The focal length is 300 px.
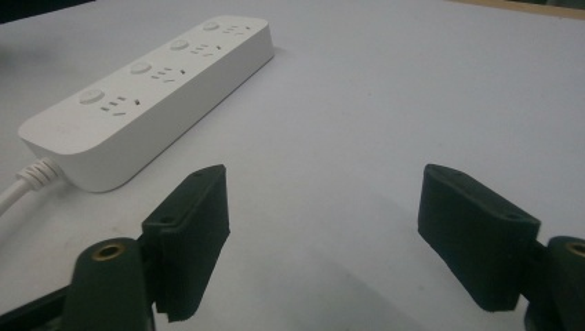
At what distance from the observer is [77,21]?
43.9 cm

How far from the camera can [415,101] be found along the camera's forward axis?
0.725ft

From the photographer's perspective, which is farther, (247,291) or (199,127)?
(199,127)

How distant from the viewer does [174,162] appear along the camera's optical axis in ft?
0.64

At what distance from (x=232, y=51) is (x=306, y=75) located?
0.07m

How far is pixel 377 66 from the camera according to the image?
262 mm

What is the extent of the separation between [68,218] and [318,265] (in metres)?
0.14

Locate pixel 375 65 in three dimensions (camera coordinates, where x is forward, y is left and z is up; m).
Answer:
(0.265, -0.074, 0.088)

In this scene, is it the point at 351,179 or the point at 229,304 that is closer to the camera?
the point at 229,304

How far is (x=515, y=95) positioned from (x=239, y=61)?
21.1cm

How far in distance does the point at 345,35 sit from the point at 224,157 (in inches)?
8.26

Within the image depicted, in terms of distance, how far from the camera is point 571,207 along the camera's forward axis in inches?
5.73

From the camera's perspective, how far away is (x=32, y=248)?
154 millimetres

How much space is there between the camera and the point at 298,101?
233 mm

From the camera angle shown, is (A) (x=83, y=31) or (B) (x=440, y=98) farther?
(A) (x=83, y=31)

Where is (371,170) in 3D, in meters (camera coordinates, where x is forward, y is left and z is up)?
(0.175, -0.046, -0.003)

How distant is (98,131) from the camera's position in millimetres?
170

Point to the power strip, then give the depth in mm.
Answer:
(151, 95), 195 mm
